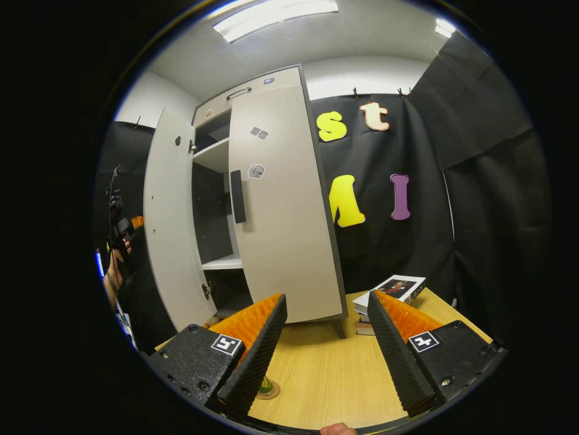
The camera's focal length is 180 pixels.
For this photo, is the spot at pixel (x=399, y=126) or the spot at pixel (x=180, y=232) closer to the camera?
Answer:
spot at pixel (x=180, y=232)
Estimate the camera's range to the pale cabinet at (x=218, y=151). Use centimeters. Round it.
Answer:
58
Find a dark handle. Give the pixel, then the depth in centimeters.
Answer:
(x=237, y=196), 45 cm
